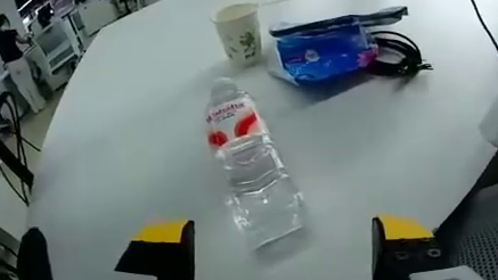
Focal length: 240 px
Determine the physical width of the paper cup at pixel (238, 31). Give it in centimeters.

5.8cm.

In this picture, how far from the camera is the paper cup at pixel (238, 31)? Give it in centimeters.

30.6cm.

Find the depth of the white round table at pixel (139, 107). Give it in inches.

12.6in.

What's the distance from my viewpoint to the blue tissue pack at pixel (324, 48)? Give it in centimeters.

30.7cm.

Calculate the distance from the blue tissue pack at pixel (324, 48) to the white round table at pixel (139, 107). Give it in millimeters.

285mm.

